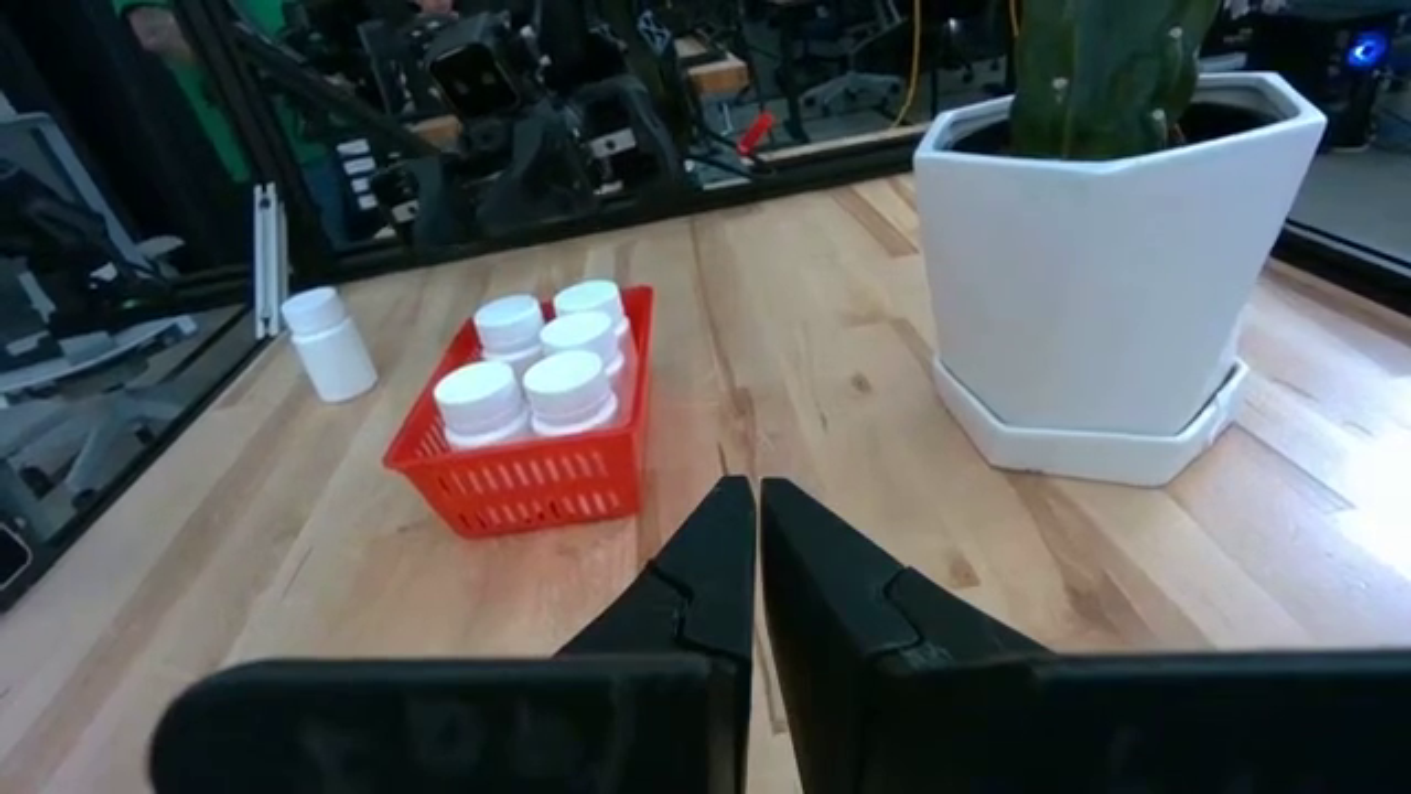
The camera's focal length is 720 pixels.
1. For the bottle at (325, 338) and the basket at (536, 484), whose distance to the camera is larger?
The bottle.
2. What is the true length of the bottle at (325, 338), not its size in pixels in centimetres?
7.6 cm.
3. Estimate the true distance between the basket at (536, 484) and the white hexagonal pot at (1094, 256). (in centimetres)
23.6 cm.
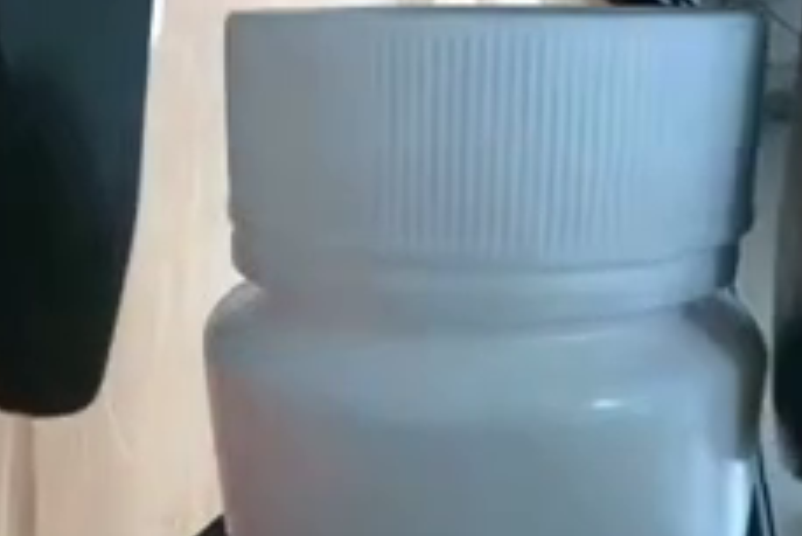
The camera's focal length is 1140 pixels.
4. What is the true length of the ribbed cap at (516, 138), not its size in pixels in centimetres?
3.3 cm.
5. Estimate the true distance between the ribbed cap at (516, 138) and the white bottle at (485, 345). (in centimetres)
1.2 cm.
